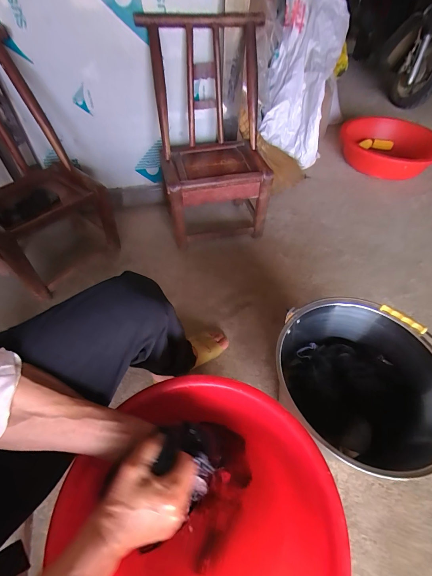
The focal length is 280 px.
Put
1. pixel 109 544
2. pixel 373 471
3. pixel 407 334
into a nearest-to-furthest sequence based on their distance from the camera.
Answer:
pixel 109 544 → pixel 373 471 → pixel 407 334

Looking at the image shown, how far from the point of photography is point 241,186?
93.3cm

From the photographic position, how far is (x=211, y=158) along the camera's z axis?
972 mm

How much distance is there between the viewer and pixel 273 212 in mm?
1276

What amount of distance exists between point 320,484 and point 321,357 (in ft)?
1.064

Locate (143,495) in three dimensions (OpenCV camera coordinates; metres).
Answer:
(-0.080, 0.231, 0.309)

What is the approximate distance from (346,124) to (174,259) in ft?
4.469

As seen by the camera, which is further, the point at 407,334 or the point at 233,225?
the point at 233,225

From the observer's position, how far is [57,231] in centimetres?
109.5

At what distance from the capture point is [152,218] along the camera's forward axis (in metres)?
1.211

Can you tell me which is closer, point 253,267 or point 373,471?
point 373,471

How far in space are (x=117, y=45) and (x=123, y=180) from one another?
0.423m

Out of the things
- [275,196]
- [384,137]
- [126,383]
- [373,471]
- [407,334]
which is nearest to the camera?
[373,471]

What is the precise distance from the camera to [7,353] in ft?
1.098

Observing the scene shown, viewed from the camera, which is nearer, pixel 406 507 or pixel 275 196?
pixel 406 507

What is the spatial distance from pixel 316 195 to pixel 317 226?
21.6 centimetres

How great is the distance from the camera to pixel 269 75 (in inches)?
45.59

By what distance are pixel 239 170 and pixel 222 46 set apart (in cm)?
36.5

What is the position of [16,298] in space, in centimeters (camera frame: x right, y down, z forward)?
(-71.4, 3.6, 99.6)

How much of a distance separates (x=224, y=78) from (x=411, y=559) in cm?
138.9

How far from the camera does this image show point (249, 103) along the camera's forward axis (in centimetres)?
91.6

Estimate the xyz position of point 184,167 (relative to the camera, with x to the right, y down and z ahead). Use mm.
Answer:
(-111, -427, 983)

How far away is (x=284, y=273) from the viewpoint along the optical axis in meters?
1.064
